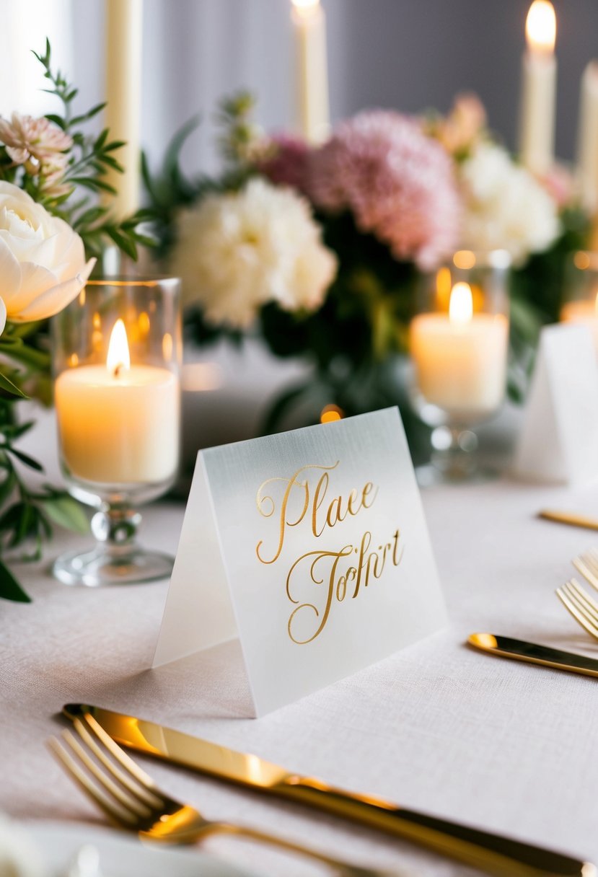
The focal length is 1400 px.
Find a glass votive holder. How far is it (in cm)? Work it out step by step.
Pixel: (118, 419)
Endpoints: (110, 583), (123, 280)
Span in pixels = sqrt((123 - 110)^2 + (583 - 280)^2) = 303 px
True span ≈ 12.3 cm
Distance from the camera = focal length * true span / span in pixels = 1400 * 12.3 / 303 = 56.8 cm
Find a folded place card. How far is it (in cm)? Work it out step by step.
Pixel: (304, 556)
Endpoints: (159, 664), (406, 443)
Span in pixels = sqrt((406 - 159)^2 + (664 - 443)^2) = 331 px
True span ≈ 11.8 cm
Distance from the camera = focal length * true span / span in pixels = 1400 * 11.8 / 331 = 49.9 cm
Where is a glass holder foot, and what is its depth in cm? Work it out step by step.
Pixel: (113, 554)
Endpoints: (53, 565), (172, 557)
Span in pixels = sqrt((172 - 53)^2 + (565 - 557)^2) = 119 px
True span ≈ 5.1 cm
Distance from the camera = focal length * true span / span in pixels = 1400 * 5.1 / 119 = 60.0 cm
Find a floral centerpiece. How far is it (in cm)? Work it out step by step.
Pixel: (355, 242)
Endpoints: (162, 252), (583, 224)
Span in pixels = sqrt((583 - 162)^2 + (252 - 224)^2) = 422 px
True span ≈ 23.1 cm
Distance from the camera = focal length * true span / span in pixels = 1400 * 23.1 / 422 = 76.6 cm
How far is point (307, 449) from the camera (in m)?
0.50
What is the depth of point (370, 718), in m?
0.47
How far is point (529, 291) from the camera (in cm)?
89.2
